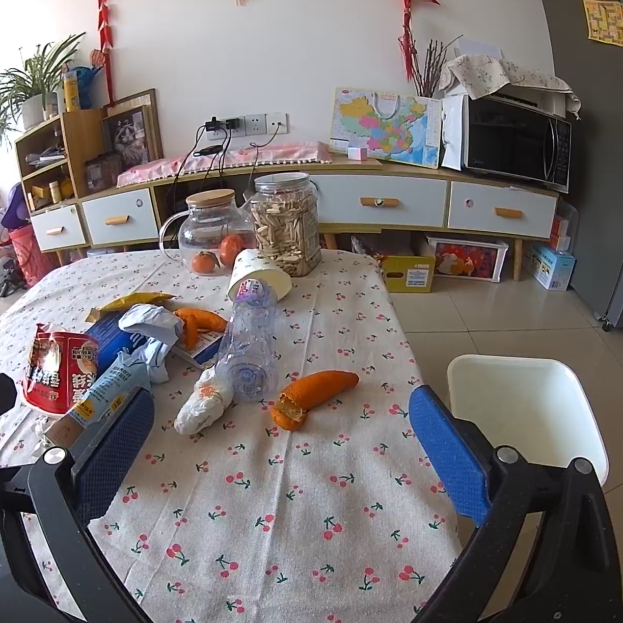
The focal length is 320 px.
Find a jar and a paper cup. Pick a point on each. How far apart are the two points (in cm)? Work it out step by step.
Jar: at (284, 204), depth ≈ 44.2 cm
Paper cup: at (250, 266), depth ≈ 41.0 cm
Offset in the image plane ≈ 10.5 cm
Depth offset = 44.2 − 41.0 = 3.2 cm
Total distance = √(offset in the image plane² + depth offset²) = √(10.5² + 3.2²) = 11.0 cm
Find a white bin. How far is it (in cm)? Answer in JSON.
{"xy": [531, 406], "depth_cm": 36.1}
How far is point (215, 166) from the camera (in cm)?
99.9
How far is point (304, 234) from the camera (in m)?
0.46
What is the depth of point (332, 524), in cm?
17.5
